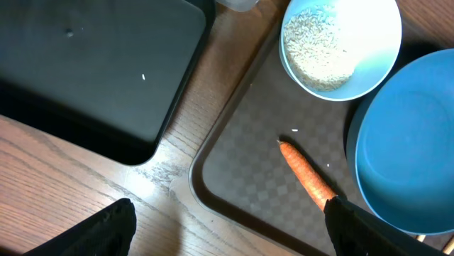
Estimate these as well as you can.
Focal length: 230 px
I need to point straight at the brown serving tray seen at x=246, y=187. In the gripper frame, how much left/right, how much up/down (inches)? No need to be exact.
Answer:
Right 1 inch, down 5 inches
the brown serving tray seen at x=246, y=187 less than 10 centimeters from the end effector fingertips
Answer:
No
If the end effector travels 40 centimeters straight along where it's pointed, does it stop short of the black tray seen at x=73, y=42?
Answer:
No
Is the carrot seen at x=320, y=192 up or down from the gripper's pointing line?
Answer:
Down
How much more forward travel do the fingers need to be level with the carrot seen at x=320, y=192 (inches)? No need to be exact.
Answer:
Approximately 5 inches
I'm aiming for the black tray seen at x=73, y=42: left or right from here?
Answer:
Left
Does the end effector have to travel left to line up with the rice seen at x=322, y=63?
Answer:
No
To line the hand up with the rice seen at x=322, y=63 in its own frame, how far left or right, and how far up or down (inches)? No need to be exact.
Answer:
Right 4 inches and up 1 inch
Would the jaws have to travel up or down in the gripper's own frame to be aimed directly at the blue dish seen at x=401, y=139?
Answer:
Down
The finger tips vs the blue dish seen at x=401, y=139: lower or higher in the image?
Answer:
Lower
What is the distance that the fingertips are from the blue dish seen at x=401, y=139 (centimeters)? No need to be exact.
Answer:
Approximately 29 centimeters
